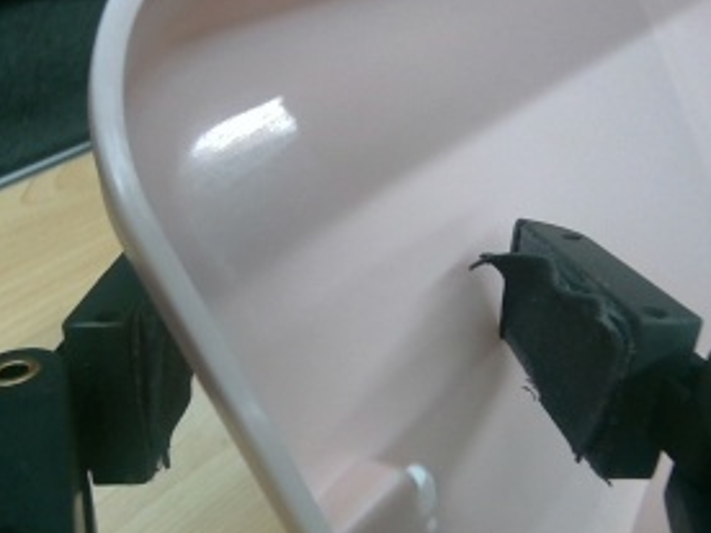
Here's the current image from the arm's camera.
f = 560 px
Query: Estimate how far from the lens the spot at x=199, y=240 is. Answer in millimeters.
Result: 96mm
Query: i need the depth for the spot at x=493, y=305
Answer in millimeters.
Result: 133mm
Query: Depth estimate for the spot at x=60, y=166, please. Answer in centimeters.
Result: 31.1cm
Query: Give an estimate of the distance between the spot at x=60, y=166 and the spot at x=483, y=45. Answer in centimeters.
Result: 26.0cm
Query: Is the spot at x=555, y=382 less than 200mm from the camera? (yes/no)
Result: yes
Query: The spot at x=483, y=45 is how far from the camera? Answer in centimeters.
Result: 14.8cm
